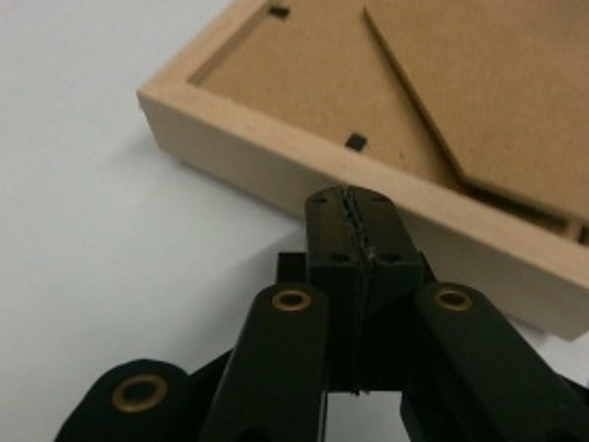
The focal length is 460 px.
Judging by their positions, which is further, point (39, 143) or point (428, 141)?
point (39, 143)

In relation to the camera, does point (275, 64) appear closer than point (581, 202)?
No

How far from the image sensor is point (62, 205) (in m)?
0.14

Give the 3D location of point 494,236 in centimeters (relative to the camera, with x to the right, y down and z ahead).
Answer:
(4.2, 0.3, 9.6)

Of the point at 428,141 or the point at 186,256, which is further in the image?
the point at 186,256

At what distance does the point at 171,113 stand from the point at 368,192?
6.1 centimetres

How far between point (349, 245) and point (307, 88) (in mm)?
67

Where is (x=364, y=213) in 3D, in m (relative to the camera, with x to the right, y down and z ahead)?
(0.013, -0.001, 0.085)

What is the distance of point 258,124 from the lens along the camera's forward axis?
0.381 ft

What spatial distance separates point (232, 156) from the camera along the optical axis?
0.12m

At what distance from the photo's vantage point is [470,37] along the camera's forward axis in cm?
13.3

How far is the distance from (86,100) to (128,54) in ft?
0.09

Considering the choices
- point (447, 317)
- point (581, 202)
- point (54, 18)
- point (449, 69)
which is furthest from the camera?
point (54, 18)

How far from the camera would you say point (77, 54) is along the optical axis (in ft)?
0.58

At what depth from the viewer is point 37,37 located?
185 millimetres

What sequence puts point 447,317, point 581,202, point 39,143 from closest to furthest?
1. point 447,317
2. point 581,202
3. point 39,143

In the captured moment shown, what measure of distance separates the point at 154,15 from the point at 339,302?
164 mm

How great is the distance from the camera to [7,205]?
14.2 cm

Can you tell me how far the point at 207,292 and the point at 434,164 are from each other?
0.219 ft

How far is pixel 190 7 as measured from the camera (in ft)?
0.63

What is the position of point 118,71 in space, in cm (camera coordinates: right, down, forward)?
(-6.6, -5.6, 17.2)

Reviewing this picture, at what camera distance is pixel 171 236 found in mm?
134

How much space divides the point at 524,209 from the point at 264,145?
0.06 metres
